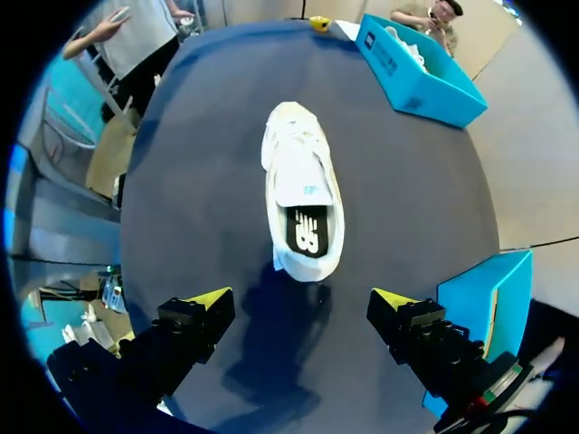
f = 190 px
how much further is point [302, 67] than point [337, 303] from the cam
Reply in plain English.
Looks like 86 millimeters.
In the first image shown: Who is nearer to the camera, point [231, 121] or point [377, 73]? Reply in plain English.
The nearer one is point [231, 121].
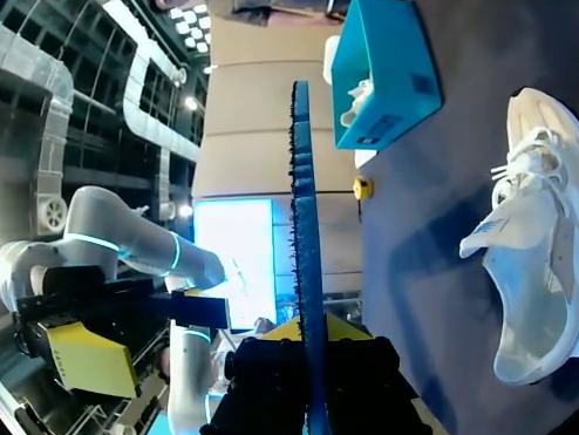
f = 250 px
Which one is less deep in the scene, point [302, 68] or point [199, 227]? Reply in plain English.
Point [199, 227] sits closer.
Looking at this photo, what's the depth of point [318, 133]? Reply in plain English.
2138 millimeters.
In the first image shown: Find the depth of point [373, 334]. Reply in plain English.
The depth is 277 millimeters.
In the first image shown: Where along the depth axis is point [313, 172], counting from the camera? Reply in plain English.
Approximately 221 millimeters.
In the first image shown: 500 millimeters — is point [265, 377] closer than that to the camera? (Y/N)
Y
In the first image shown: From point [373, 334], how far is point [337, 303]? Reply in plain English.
About 95 millimeters apart.
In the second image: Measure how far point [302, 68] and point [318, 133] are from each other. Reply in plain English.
It comes to 760 millimeters.
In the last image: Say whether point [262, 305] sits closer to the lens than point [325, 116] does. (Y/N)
Y
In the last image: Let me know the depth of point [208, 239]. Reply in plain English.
It's about 1883 millimeters away.
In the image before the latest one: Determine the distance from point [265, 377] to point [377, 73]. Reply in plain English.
Around 748 millimeters.
